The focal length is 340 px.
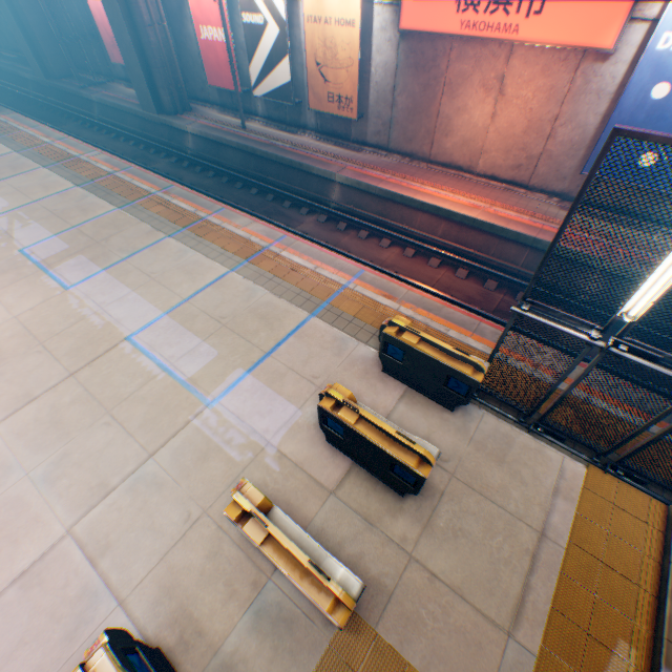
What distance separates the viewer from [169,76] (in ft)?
58.0

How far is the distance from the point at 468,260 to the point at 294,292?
6964 millimetres

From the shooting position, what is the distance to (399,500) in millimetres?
5633

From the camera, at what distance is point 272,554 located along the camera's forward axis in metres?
4.06

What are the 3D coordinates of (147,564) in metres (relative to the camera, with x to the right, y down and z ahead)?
(-2.84, 3.45, 5.07)

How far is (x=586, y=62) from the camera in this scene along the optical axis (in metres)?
9.68

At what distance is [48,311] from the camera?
8688mm

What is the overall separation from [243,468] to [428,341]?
4058 millimetres

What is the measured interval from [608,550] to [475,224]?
9761mm

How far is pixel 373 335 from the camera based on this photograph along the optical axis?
8.09 m

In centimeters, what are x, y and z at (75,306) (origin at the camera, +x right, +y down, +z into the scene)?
(-684, -78, 880)

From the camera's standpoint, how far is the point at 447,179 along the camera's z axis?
44.5 feet

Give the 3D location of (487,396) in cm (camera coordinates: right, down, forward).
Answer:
(314, 125, 696)

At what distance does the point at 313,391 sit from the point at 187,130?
18.3 metres

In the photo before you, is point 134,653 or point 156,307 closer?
point 134,653

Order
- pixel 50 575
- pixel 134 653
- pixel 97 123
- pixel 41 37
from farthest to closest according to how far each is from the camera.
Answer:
pixel 41 37 → pixel 97 123 → pixel 50 575 → pixel 134 653

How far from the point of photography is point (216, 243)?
35.1 feet

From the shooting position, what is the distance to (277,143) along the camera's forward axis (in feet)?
53.3

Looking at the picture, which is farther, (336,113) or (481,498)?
(336,113)

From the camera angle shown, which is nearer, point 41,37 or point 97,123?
point 97,123

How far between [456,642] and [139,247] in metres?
12.0

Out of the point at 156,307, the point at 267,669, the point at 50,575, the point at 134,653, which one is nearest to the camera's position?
the point at 134,653

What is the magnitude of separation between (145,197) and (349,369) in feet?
35.9
